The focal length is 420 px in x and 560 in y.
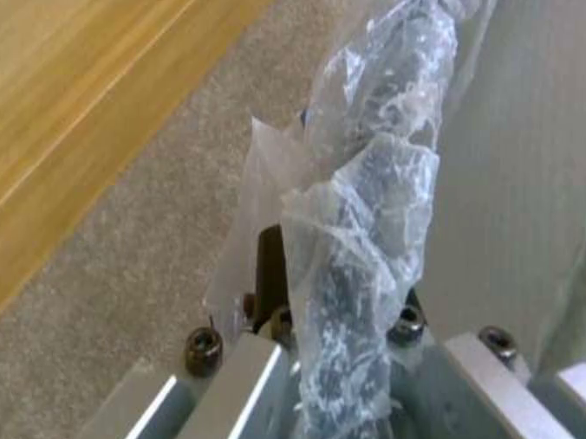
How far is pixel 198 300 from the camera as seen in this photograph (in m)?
0.371

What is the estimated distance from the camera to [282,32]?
1.592 ft

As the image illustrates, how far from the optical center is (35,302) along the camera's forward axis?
346 mm

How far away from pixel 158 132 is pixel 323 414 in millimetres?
367

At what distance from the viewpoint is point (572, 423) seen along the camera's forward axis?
7.7 cm

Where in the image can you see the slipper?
(551, 151)

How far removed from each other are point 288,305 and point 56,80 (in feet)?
0.964

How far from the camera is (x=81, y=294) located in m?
0.355

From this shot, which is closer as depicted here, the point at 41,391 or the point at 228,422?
the point at 228,422

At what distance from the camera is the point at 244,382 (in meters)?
0.080

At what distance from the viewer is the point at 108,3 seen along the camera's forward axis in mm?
351

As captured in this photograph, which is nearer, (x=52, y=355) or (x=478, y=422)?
(x=478, y=422)

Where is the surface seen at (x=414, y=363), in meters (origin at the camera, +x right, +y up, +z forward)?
(0.029, -0.026, 0.100)

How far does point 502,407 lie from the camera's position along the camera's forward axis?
74mm

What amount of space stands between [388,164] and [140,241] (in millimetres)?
319

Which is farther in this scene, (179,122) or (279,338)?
(179,122)

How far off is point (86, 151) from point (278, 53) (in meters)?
0.228

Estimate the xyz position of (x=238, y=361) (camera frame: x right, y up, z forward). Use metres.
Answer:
(-0.011, -0.022, 0.085)
